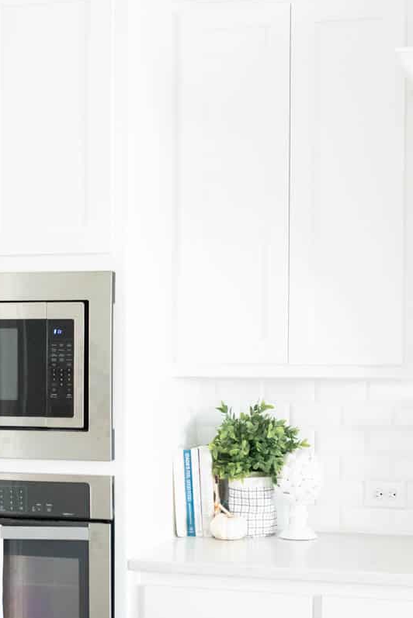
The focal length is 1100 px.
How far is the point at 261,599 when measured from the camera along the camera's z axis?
2.66 meters

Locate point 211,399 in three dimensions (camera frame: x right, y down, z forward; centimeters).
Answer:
(2, 28, 336)

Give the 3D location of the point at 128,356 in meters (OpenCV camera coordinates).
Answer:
(-0.20, 0.12, 2.77)

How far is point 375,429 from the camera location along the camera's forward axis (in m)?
3.23

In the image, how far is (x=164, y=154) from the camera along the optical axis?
10.1 ft

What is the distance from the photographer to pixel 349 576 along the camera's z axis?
8.51ft

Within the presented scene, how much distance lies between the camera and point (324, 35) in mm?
3081

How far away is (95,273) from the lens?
9.13 feet

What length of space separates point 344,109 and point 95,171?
0.73m

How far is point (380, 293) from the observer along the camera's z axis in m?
2.99

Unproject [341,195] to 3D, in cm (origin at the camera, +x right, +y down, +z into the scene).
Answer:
(37, -31, 305)

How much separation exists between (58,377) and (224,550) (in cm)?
64

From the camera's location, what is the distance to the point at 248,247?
10.2 feet

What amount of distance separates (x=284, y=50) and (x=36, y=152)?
76cm

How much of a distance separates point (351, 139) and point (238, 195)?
345 millimetres

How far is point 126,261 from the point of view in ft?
9.12

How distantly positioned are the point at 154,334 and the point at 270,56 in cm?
84

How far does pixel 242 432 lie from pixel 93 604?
27.0 inches
